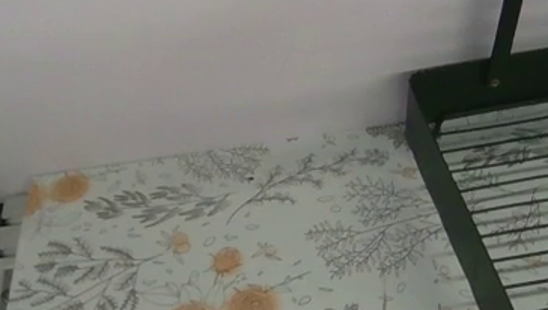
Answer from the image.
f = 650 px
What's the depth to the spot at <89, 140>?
478 millimetres.
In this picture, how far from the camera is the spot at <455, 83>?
467 millimetres.
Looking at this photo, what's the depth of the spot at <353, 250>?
433 millimetres.
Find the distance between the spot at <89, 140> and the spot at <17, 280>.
112 millimetres.
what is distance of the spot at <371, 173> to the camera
476 millimetres.
